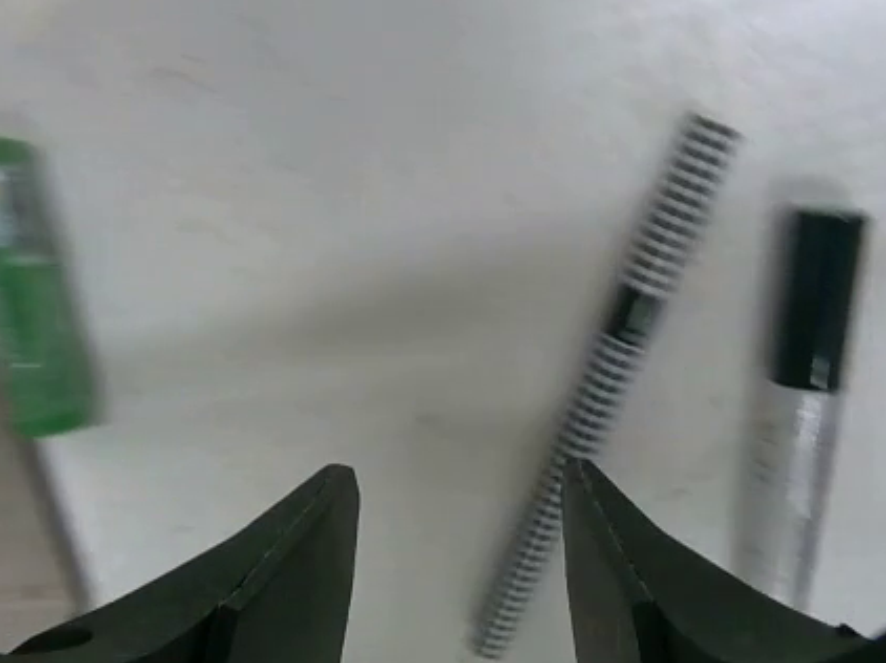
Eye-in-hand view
Operator: If the camera had to face away from the tube, which way would it rotate, left or right?
Robot: right
Operator: To line the black cap at <819, 301> up vertically with the tube in the picture, must the black cap at <819, 301> slide to the left?
Robot: yes
